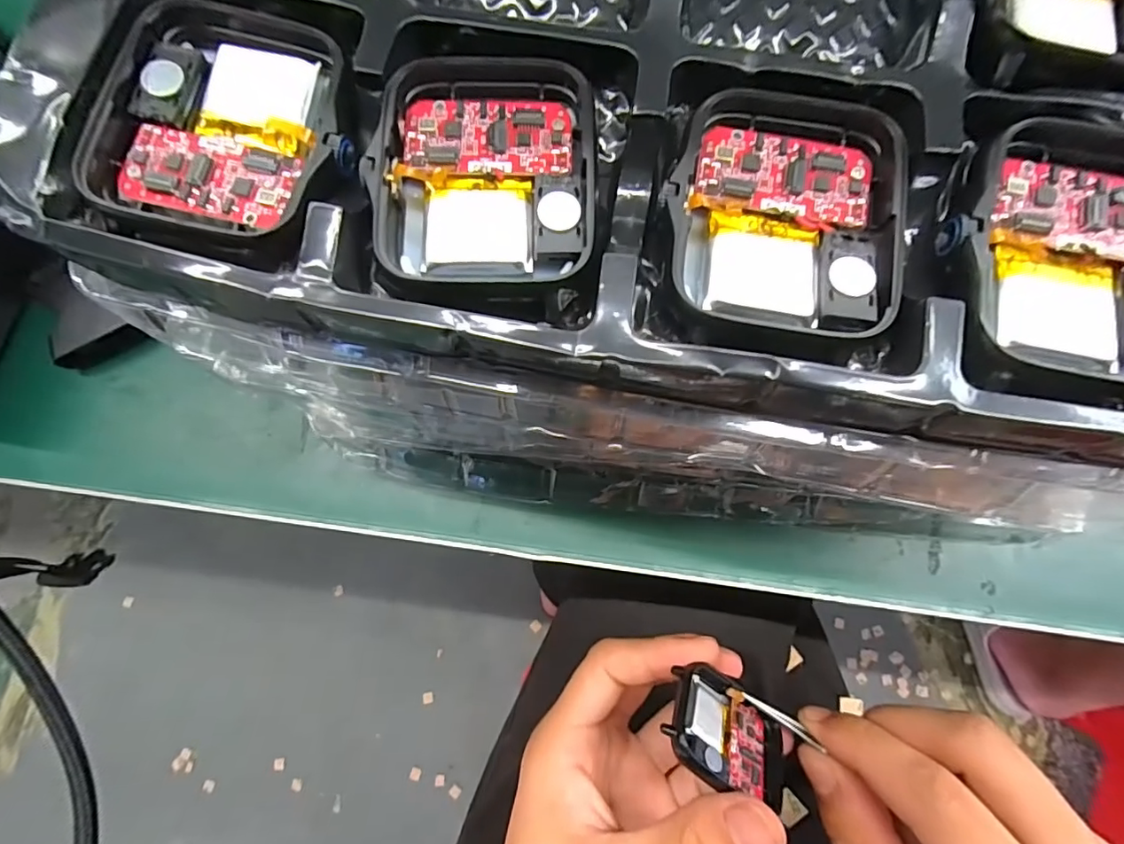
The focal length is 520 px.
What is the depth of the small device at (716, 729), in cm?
18.4
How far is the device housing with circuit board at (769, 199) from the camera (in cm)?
8.9
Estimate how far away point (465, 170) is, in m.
0.086
